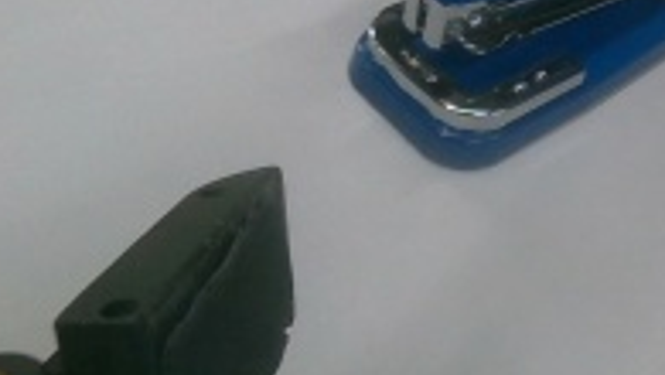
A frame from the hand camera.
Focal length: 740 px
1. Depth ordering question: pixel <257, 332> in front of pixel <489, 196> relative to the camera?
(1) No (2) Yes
(2)
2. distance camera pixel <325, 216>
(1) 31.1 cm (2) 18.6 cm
(2)
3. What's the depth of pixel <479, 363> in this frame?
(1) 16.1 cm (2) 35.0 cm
(1)
